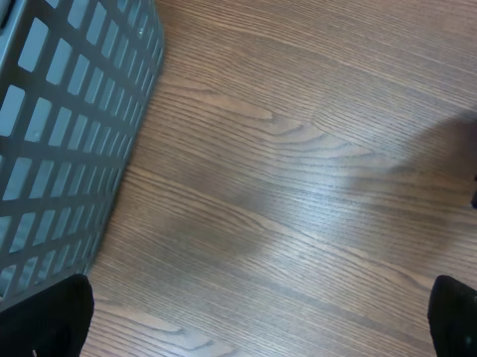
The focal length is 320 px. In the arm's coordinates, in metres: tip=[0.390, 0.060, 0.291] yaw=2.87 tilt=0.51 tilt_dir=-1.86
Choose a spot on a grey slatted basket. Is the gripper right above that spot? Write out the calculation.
Grey slatted basket: at (43, 94)
Going straight down, the gripper lands at: (251, 220)
Gap right in the image ≈ -0.120 m
Gap up in the image ≈ 0.085 m
Image right, in the arm's axes = (cos(yaw), sin(yaw)) = (cos(2.87), sin(2.87)) = (-0.963, 0.268)
Image up, in the arm's axes = (-sin(yaw), cos(yaw)) = (-0.268, -0.963)
Move = gap right × image right + gap up × image up = -0.120 × (-0.963, 0.268) + 0.085 × (-0.268, -0.963) = (0.093, -0.114) m
Goal = tip + move = (0.390, 0.060) + (0.093, -0.114) = (0.483, -0.054) m
Length of the move = √(0.093² + (-0.114)²) = 0.147 m
Lined up (within 0.02 m)? 0.147 ≥ 0.02, so no
